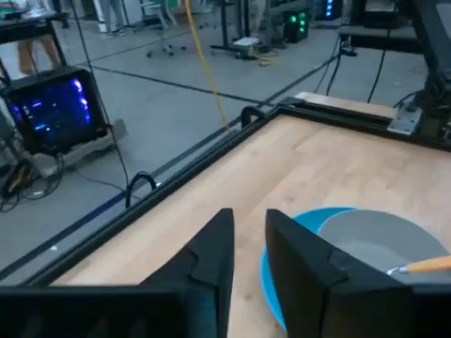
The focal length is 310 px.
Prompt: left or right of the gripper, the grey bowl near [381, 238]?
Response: right

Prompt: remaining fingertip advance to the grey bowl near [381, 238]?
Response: 26.8 cm

